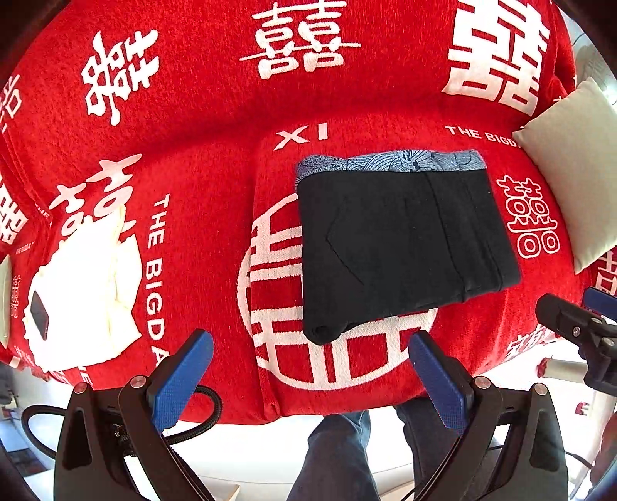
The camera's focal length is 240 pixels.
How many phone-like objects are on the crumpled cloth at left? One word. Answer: One
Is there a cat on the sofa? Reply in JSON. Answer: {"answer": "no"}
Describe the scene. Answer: A sofa is draped in a red cover with white Chinese characters and lettering. A folded dark garment lies in the middle, with a crumpled cream cloth to the left and a pale cushion to the right. Gripper jaws with blue pads and a person's legs show at the bottom.
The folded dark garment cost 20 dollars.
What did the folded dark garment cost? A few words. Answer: 20 dollars
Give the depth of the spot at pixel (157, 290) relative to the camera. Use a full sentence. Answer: Along the camera's viewing axis, the spot at pixel (157, 290) is 320 mm out.
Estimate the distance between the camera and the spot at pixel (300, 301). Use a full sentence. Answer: Relative to the camera, the spot at pixel (300, 301) sits at a depth of 319 mm.
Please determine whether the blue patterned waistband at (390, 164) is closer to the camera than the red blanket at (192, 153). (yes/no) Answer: Yes
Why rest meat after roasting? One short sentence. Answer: Resting helps the meat keep its juices when it is cut.
